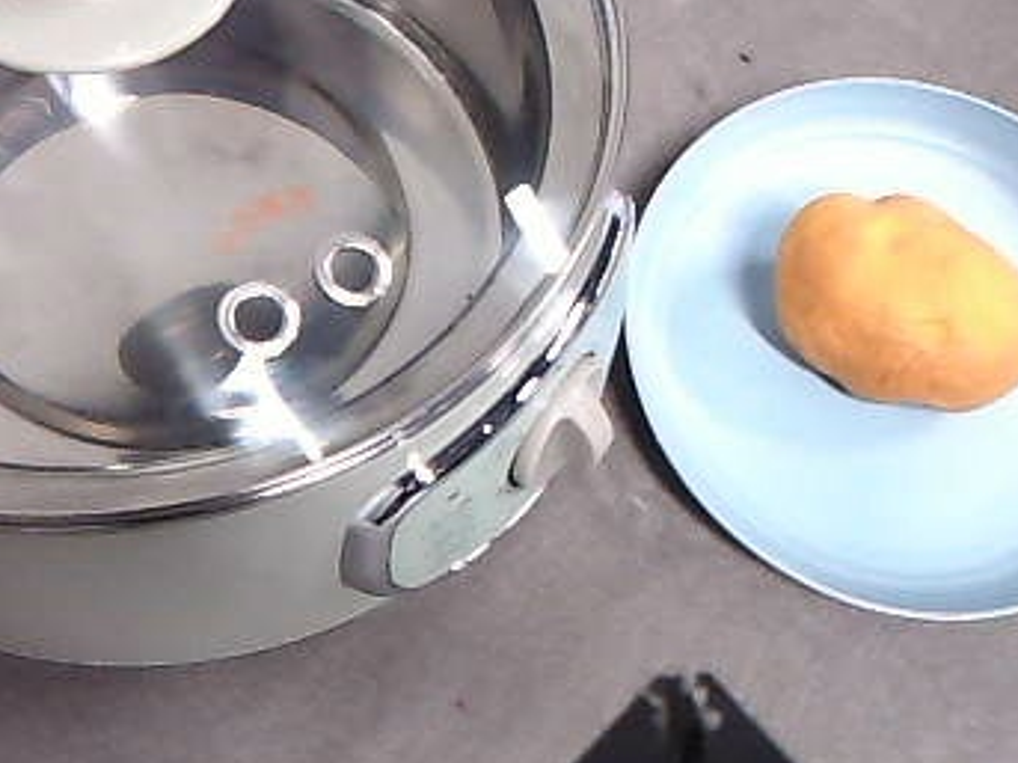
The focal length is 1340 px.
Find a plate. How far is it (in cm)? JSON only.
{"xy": [915, 512], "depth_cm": 45.0}
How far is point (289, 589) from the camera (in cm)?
33.0
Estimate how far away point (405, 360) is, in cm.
30.2
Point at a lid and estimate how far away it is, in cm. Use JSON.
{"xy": [348, 31], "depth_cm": 41.3}
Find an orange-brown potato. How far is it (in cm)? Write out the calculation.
Position in the image: (894, 298)
Endpoints: (909, 400), (918, 199)
Size in pixels = √((918 − 909)² + (400 − 199)²) = 201 px
True size ≈ 6.7 cm
Depth = focal length × true size ÷ size in pixels = 1340 × 6.7 ÷ 201 = 44.7 cm
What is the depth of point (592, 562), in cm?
43.2
